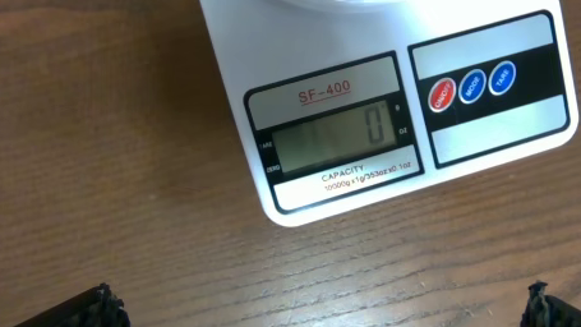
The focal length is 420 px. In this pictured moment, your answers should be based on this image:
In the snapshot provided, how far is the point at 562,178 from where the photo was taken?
0.643ft

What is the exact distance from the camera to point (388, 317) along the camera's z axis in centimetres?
19.6

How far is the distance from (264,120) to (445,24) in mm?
88

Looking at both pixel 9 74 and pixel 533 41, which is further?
pixel 9 74

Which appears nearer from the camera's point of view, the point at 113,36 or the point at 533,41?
the point at 533,41

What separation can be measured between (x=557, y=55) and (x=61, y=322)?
205mm

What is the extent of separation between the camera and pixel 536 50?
0.580 feet

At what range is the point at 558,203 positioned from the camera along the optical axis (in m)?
0.196

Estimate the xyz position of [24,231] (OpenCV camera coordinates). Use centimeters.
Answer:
(-12.1, 3.1, 19.9)

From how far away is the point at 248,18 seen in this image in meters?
0.174

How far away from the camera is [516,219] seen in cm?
19.6

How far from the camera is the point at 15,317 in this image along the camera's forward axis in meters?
0.198

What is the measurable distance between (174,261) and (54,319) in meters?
0.117

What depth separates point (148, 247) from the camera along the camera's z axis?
0.649 ft

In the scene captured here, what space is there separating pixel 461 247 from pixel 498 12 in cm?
11.0

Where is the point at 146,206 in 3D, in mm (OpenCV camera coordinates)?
(-66, 20, 198)

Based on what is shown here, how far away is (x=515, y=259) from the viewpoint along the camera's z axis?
0.196m

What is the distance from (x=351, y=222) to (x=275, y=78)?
3.01 inches

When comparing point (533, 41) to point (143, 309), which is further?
point (143, 309)

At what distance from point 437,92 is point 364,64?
0.114 ft

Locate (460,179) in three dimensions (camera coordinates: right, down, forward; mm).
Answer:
(83, 8, 197)
